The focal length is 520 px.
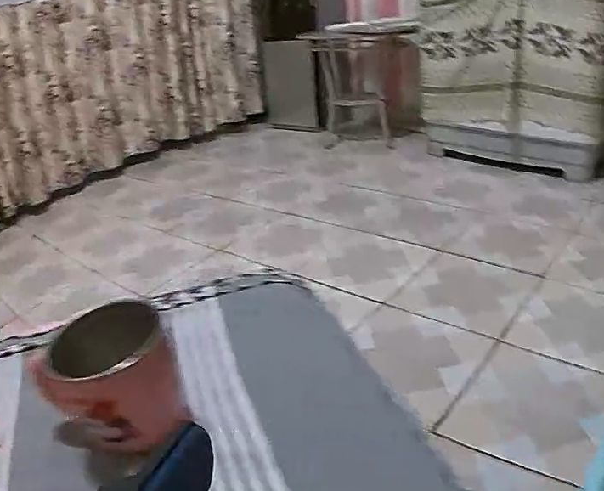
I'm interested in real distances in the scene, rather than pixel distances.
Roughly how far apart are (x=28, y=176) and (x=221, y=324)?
7.314 feet

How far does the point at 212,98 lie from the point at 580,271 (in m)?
2.19

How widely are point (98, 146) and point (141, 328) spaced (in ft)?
7.92

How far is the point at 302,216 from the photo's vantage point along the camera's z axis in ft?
5.82

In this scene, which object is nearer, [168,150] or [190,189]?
[190,189]

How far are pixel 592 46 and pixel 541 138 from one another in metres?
0.41

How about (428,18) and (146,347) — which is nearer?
(146,347)

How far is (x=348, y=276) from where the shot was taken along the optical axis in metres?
1.39

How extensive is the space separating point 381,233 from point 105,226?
1088 mm

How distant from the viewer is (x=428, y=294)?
4.137 ft

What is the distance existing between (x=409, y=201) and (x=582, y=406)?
3.434ft

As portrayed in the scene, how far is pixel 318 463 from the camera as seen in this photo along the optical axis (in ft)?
0.88

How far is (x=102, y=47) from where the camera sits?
2309 mm

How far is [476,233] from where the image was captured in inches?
59.51

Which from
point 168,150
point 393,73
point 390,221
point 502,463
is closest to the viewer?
point 502,463

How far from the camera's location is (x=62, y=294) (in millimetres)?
1534

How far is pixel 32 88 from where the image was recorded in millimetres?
2111

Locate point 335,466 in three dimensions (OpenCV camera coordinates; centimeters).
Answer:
(1.4, 11.8, 26.4)

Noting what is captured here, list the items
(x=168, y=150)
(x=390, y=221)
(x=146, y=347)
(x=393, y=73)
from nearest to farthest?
(x=146, y=347)
(x=390, y=221)
(x=393, y=73)
(x=168, y=150)

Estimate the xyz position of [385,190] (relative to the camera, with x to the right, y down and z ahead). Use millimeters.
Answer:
(302, -202, 1909)

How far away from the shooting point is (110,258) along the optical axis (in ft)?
5.57

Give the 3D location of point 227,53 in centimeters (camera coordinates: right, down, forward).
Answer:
(-45.3, -106.4, 279.4)

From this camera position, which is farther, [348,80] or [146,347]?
[348,80]
